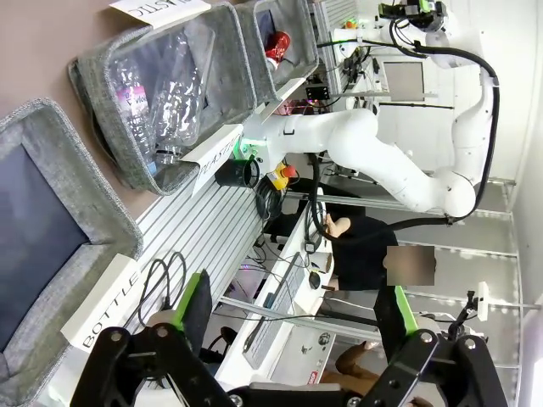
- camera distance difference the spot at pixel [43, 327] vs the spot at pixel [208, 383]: 247 mm
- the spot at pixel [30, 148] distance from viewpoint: 325 mm
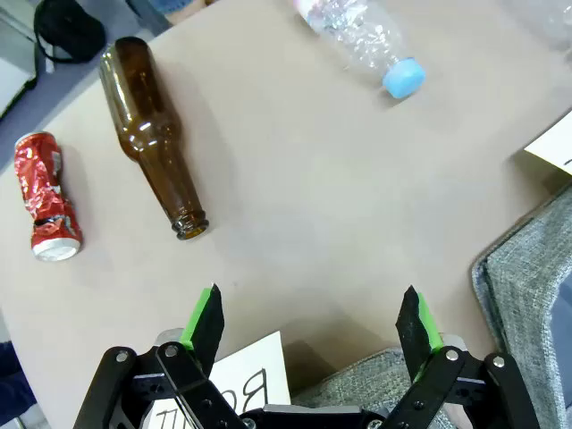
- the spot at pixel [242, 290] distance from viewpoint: 215 mm
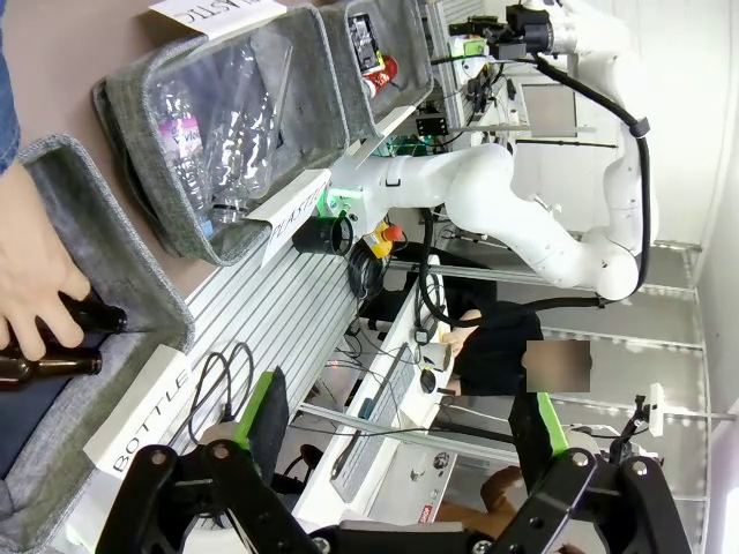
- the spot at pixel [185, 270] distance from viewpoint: 520 mm
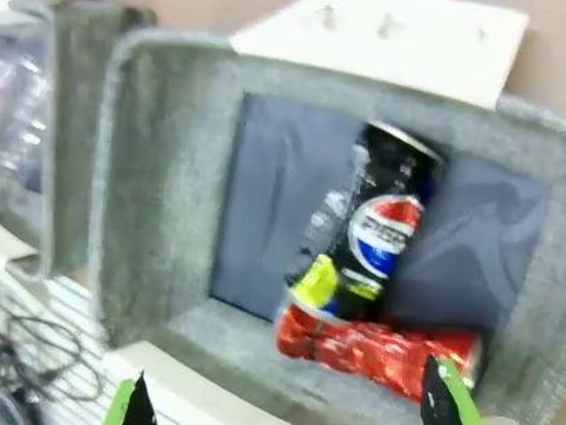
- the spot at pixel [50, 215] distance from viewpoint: 329 mm
